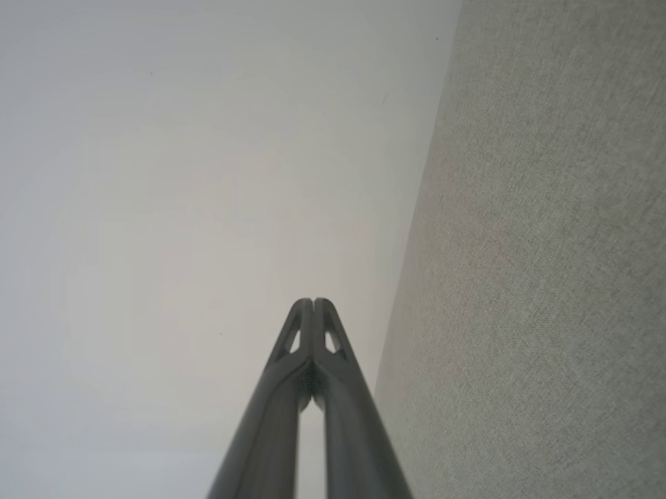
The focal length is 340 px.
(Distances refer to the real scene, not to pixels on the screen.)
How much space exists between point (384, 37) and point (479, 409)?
0.48 meters

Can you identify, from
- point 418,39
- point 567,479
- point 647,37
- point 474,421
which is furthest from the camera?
point 418,39

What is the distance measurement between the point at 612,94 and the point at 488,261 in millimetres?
116

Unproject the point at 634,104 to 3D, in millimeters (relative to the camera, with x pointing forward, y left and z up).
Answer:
(136, -117, 56)

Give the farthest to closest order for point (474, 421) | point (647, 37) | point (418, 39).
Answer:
point (418, 39)
point (474, 421)
point (647, 37)

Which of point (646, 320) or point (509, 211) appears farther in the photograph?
point (509, 211)

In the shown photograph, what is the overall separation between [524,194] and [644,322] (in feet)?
0.29

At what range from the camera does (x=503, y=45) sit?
22.4cm

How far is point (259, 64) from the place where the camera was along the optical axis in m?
0.47

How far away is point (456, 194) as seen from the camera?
290mm

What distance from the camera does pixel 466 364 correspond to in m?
0.27

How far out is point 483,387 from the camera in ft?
0.79

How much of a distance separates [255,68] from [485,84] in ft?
1.13

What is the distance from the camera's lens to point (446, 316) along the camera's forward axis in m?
0.30

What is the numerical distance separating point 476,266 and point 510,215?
1.96 inches

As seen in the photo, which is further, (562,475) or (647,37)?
(562,475)

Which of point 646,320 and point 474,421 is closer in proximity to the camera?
point 646,320

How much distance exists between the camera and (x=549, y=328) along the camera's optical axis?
181mm

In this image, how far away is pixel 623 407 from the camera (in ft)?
0.47

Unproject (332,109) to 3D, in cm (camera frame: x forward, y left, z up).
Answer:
(51.3, 0.1, 21.1)

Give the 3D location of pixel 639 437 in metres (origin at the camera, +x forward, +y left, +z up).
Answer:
(0.135, -0.118, -0.073)

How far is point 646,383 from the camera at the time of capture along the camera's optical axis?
5.21 inches

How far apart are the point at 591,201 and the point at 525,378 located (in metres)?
0.10
